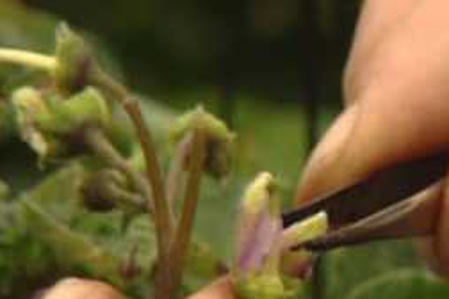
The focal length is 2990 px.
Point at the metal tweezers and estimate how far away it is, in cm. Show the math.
Pixel: (380, 205)
Edge pixels: (284, 225), (448, 171)
Span in pixels = sqrt((448 - 284)^2 + (225 - 171)^2) = 173 px
True span: about 2.0 cm
Depth = focal length * true span / span in pixels = 2990 * 2.0 / 173 = 34.6 cm
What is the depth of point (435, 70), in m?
0.390
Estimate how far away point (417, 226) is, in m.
0.353
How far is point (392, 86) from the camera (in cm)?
38.3
